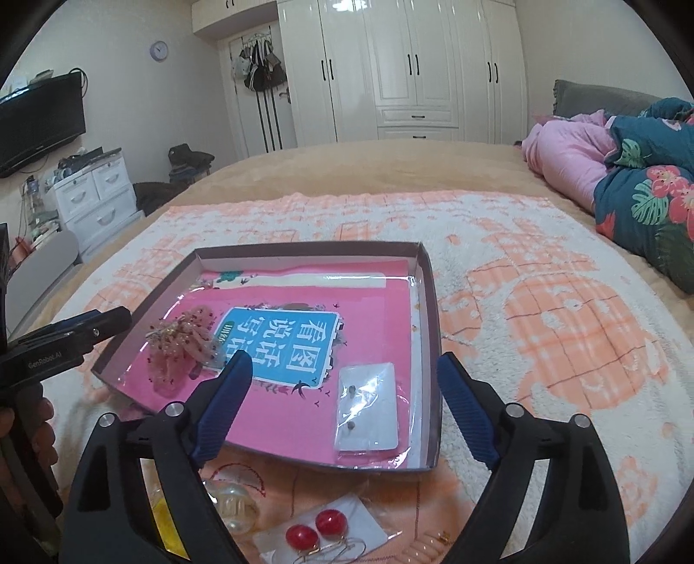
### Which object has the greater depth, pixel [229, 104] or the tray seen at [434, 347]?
pixel [229, 104]

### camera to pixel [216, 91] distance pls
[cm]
226.9

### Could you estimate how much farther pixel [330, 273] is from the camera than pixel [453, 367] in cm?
20.9

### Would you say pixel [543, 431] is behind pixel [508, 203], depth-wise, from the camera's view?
no

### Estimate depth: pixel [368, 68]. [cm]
184.4

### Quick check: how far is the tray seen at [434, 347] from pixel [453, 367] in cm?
8.2

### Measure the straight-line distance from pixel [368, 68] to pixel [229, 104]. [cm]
181.4

